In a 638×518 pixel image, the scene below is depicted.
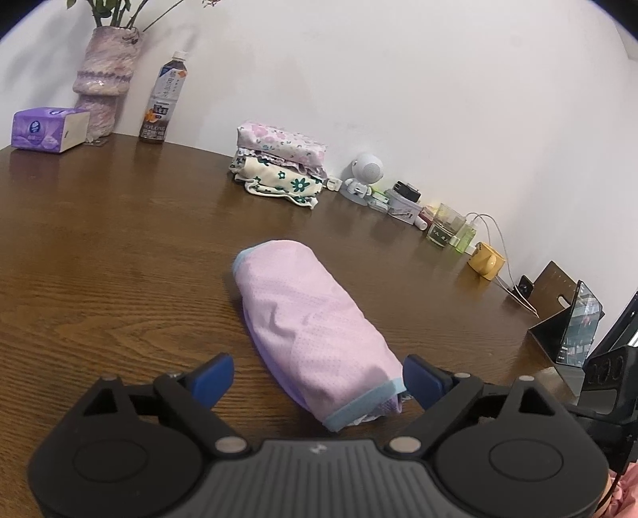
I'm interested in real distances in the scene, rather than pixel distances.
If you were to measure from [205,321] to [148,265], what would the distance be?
81mm

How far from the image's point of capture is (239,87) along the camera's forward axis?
55.0 centimetres

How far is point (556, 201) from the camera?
111.6 centimetres

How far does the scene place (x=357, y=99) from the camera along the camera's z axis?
646mm

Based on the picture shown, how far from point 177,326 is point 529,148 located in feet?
4.301

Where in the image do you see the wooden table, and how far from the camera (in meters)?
(100, 247), 0.218 meters

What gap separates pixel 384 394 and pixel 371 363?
0.028 metres

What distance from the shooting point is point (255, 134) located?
1.462ft

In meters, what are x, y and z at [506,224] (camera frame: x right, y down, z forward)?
(0.825, -0.281, 1.093)

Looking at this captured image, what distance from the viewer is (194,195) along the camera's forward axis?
0.384 m

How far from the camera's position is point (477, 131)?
0.784 metres

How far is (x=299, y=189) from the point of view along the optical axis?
0.520 meters

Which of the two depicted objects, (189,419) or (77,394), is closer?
(189,419)

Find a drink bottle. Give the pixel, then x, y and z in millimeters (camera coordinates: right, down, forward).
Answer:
(164, 106), at (-322, -381, 469)

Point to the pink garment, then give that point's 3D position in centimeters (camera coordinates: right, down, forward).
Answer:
[315, 331], at (-0.2, 2.9, 20.0)

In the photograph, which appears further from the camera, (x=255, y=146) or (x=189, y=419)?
(x=255, y=146)

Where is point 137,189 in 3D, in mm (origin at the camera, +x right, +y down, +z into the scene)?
(-244, -134, 330)

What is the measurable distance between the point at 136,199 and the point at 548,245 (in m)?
1.840

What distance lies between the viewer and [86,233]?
22.1 cm

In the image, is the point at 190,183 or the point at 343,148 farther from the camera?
the point at 343,148

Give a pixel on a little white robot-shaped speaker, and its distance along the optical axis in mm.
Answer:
[365,175], 724 mm

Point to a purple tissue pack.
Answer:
[50,128]
